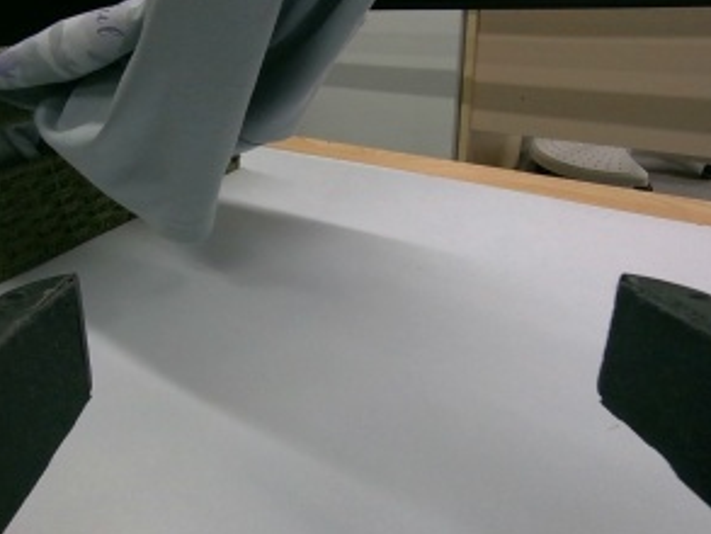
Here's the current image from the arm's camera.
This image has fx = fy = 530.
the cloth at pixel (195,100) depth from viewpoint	235 mm.
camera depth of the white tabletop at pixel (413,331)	287 mm.
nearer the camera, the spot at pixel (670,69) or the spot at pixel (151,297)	The spot at pixel (151,297).
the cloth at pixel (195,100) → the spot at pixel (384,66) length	1351 mm.
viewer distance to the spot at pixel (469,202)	427 mm.
